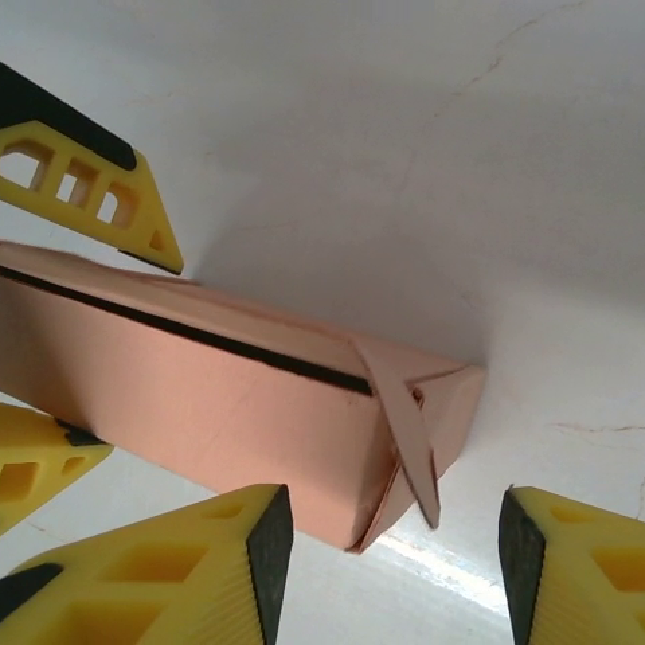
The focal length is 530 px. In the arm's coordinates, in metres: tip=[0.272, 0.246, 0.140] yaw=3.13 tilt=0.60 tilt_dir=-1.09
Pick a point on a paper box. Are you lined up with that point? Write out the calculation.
Paper box: pixel (227, 390)
Going straight down, the gripper lands at: (491, 422)
Gap right in the picture ≈ -0.051 m
Gap up in the picture ≈ 0.018 m
Picture right, in the arm's axes = (cos(yaw), sin(yaw)) = (cos(3.13), sin(3.13)) = (-1.000, 0.012)
Picture up, in the arm's axes = (-sin(yaw), cos(yaw)) = (-0.012, -1.000)
Move = gap right × picture right + gap up × picture up = -0.051 × (-1.000, 0.012) + 0.018 × (-0.012, -1.000) = (0.051, -0.019) m
New position = tip + move = (0.272, 0.246) + (0.051, -0.019) = (0.323, 0.227) m
Length of the move = √(0.051² + (-0.019)²) = 0.054 m
Lined up (within 0.02 m)? 0.054 ≥ 0.02, so no
